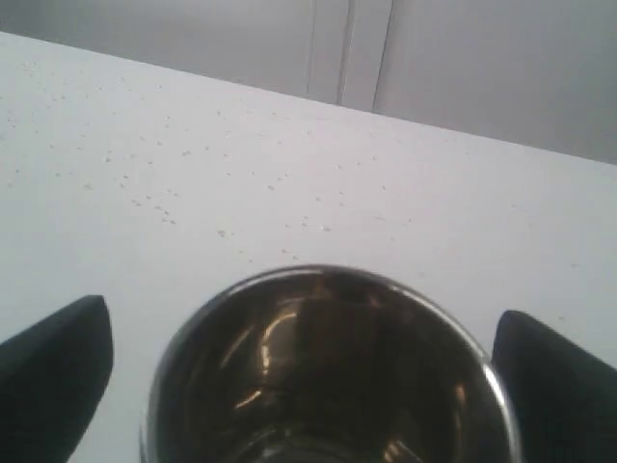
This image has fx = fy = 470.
Find the distance between point (58, 296) and the camera. Answer in centimetres. Number only.

20.3

What's the z-distance of point (465, 230) from the camera (centimetres)? Number only.

26.3

closest to cam between point (607, 14) and point (138, 211)?

point (138, 211)

Which object has the greater depth, point (76, 69) or point (33, 413)?

point (76, 69)

How far from the camera would you say point (358, 217) is (centimetres)? Number only.

26.5

What is the distance between point (607, 14) and point (33, 413), measured point to point (centimetres)? Number only.

78.7

